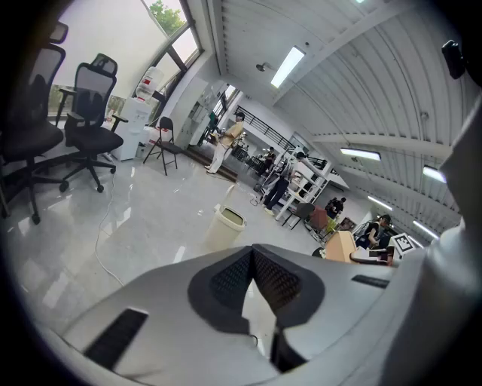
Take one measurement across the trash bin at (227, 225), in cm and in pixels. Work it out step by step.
Real size ≈ 25.8 cm
Opposite edges: (214, 213), (243, 229)
Apparent size = √((243 - 214)² + (229 - 213)²) = 33 px
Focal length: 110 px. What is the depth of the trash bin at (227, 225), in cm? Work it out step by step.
Distance = focal length · real size / apparent size = 110 · 25.8 / 33 = 86.0 cm
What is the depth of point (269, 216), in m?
2.525
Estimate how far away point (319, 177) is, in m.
4.191
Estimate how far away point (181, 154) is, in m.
2.712
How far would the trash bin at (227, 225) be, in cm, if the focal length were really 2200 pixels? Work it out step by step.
Distance = focal length · real size / apparent size = 2200 · 25.8 / 33 = 1720.0 cm
